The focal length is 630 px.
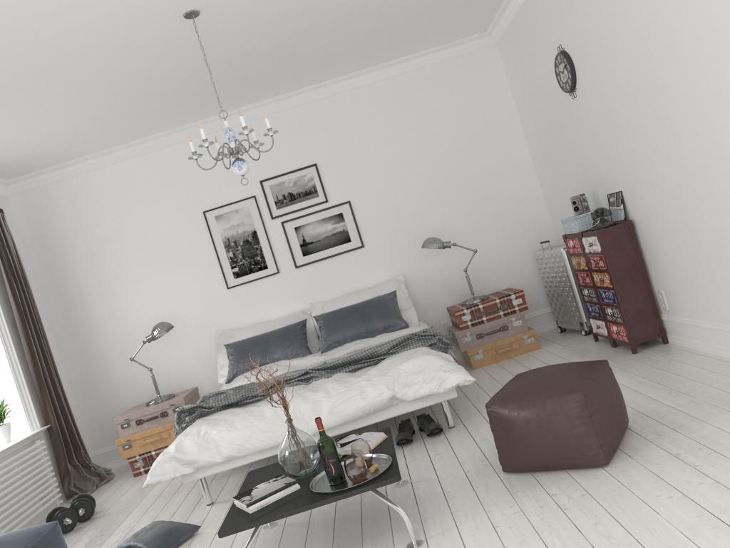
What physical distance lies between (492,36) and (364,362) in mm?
3719

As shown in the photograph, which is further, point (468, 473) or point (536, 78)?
point (536, 78)

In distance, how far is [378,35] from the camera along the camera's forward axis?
5.40 metres

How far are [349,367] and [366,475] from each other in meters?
1.70

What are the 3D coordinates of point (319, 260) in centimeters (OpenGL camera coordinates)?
(-46, 14, -633)

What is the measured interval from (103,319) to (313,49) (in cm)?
336

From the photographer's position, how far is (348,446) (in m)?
3.22

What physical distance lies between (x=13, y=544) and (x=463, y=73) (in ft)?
17.6

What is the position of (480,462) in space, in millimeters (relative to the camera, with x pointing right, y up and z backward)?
(623, -1020, -3418)

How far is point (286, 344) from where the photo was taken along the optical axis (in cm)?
570

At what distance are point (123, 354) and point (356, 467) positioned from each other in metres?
4.30

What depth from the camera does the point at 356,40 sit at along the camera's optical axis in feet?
17.6

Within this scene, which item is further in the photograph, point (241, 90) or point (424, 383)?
point (241, 90)

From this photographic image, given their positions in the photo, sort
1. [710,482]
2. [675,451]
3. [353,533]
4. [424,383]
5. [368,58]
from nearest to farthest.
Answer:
[710,482], [675,451], [353,533], [424,383], [368,58]

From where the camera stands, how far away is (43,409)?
5.60 meters

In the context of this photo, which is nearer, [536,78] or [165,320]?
[536,78]

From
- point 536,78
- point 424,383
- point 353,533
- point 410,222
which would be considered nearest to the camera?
point 353,533

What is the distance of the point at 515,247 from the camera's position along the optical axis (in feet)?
20.9

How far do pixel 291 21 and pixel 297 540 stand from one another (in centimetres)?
345

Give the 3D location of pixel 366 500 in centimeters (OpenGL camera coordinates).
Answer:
(1, -121, -339)

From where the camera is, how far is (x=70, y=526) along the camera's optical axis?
4.55 m

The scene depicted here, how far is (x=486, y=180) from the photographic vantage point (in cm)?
636

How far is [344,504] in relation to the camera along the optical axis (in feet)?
11.3
